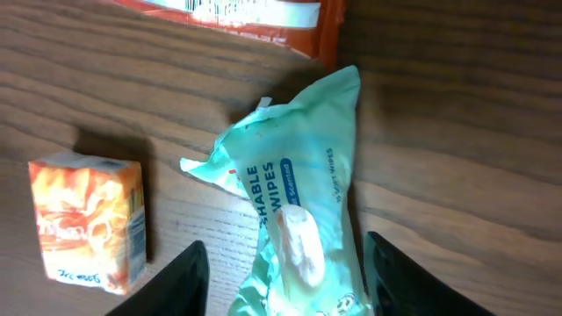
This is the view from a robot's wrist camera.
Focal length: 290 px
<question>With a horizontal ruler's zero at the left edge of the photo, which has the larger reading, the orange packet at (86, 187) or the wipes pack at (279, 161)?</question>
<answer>the wipes pack</answer>
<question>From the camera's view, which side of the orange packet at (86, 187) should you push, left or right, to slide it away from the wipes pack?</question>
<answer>right</answer>
